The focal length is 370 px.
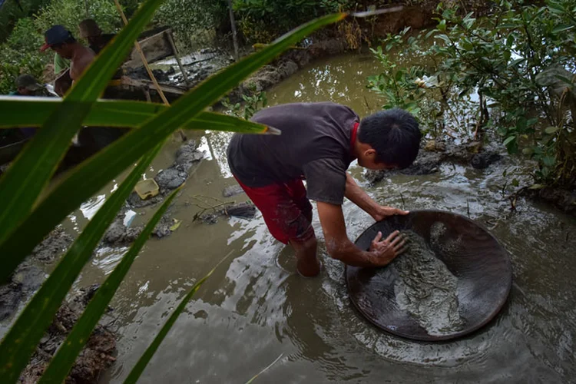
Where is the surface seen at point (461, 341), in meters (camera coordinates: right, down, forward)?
(0.96, 0.82, 2.02)

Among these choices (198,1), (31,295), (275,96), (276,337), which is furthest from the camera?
(198,1)

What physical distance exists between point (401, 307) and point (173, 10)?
381 inches

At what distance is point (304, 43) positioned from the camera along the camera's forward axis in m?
7.31

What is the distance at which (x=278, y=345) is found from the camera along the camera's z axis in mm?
2316

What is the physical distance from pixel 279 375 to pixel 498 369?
3.84ft

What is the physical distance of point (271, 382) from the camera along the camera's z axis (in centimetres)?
210

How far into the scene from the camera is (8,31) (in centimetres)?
1268

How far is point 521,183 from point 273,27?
6611 millimetres

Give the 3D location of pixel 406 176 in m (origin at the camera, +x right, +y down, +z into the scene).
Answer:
(1.11, -0.15, 3.45)

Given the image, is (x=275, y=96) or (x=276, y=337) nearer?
(x=276, y=337)

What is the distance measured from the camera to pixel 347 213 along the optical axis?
3.21 metres

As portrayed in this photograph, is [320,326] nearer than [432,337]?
No

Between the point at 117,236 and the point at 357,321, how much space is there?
2.44 metres

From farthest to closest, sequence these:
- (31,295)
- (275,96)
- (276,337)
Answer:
(275,96) → (31,295) → (276,337)

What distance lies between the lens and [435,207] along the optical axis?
3.00 metres

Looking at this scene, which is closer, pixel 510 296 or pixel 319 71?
pixel 510 296

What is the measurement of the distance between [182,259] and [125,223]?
3.23ft

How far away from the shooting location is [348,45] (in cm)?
707

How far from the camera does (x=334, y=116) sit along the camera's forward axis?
208 cm

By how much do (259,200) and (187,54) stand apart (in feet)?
28.7

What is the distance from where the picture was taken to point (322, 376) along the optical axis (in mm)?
2082

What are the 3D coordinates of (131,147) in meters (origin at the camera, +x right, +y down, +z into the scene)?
(-0.15, -0.04, 0.35)
